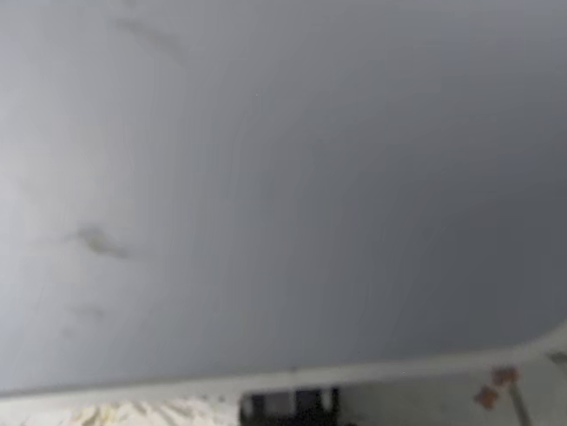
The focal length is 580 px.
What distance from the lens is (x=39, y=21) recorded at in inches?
2.08

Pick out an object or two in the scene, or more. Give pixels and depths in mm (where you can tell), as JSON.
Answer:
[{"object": "black plug", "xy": [289, 424], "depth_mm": 88}, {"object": "switch", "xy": [128, 22]}]

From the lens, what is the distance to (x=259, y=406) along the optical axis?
0.288 feet

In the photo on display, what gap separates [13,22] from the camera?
5.3 cm

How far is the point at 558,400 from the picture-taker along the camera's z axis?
0.319 feet

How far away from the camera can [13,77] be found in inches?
2.21

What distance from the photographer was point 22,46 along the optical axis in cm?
5.4
